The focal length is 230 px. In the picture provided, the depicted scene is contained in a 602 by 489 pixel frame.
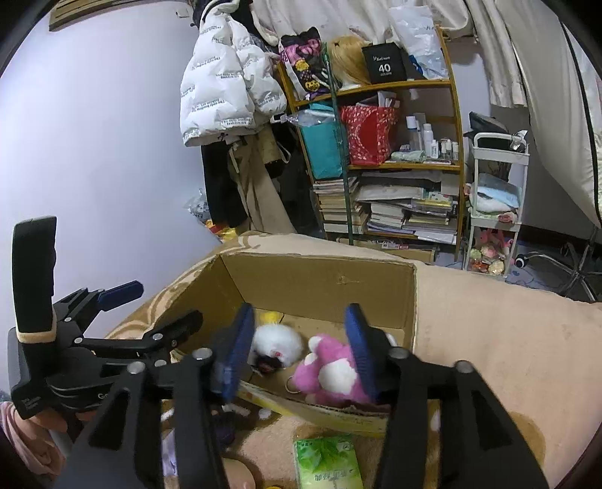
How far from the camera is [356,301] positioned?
0.840 feet

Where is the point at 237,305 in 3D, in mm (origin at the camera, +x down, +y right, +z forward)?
(84, -94, 335)

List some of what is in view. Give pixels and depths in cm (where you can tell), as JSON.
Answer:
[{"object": "white fluffy toy", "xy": [276, 344], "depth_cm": 24.0}, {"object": "open cardboard box", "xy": [320, 278], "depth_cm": 25.7}, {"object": "pink plush", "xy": [331, 372], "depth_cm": 18.0}, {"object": "green tissue pack", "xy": [327, 462]}]

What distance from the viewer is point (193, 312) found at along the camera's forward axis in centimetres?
16.0

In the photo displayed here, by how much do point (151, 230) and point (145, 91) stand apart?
2.577 feet

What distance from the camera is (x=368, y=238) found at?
43.14 inches

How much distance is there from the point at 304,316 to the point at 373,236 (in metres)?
0.840

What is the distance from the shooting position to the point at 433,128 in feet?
2.581

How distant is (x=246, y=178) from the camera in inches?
42.38

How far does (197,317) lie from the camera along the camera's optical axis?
163mm

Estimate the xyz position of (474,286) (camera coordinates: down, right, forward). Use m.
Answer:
(0.056, 0.268, 0.280)

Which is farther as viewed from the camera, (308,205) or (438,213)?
(308,205)

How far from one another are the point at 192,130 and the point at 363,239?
0.907 meters

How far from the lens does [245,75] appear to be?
71.1cm

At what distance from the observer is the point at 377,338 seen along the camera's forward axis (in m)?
0.086

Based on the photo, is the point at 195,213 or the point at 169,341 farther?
the point at 195,213

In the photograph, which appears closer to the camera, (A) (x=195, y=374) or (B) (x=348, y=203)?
(A) (x=195, y=374)

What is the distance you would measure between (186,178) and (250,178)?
395mm
